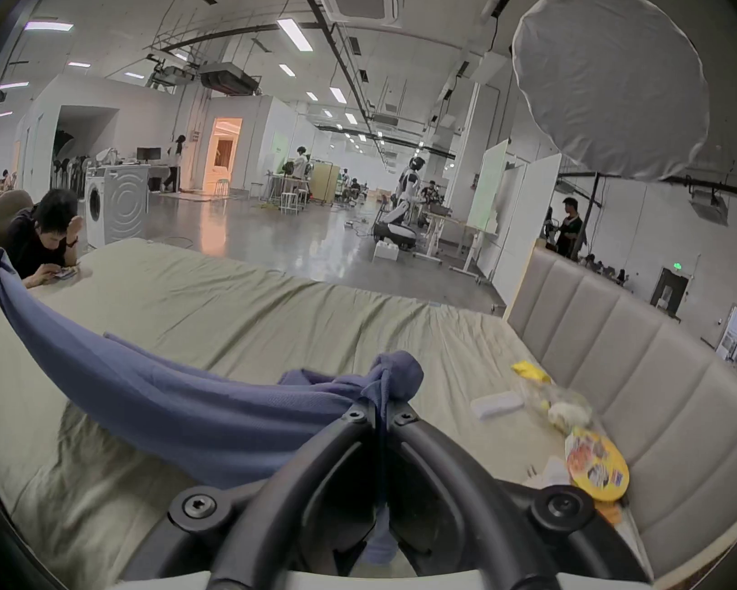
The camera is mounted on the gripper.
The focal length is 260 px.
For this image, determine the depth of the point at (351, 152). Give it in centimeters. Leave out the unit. 636.5
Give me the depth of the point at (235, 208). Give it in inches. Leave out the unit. 187.7
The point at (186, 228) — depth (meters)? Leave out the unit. 3.120
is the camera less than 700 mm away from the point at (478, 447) Yes.
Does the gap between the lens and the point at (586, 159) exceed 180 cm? No.
